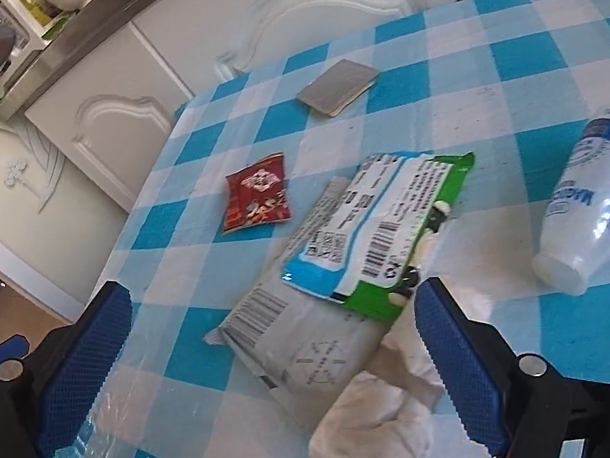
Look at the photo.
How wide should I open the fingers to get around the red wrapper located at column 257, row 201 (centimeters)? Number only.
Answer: 4.3
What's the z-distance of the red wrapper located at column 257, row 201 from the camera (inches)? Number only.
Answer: 11.4
